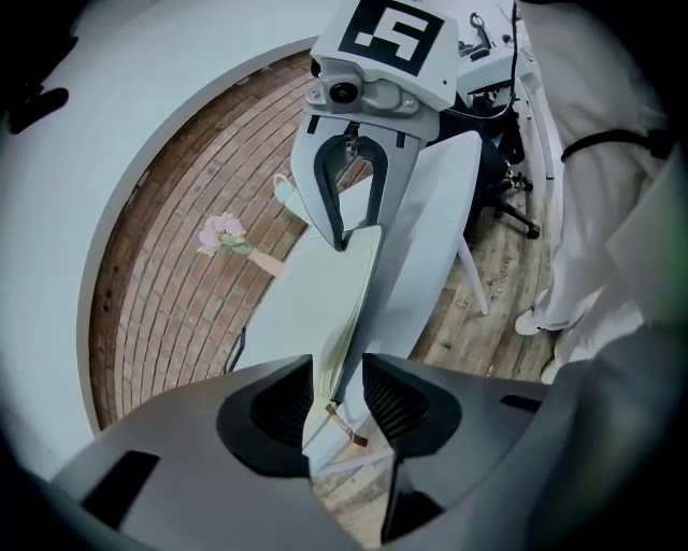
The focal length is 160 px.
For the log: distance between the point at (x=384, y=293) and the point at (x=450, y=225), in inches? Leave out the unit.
3.7
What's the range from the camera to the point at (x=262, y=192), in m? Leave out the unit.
0.579
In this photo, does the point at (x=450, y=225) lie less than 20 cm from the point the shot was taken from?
yes
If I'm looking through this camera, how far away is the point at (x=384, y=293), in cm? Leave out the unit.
16.2
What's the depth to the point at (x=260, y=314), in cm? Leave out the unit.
54.1
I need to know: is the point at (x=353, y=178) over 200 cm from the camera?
no
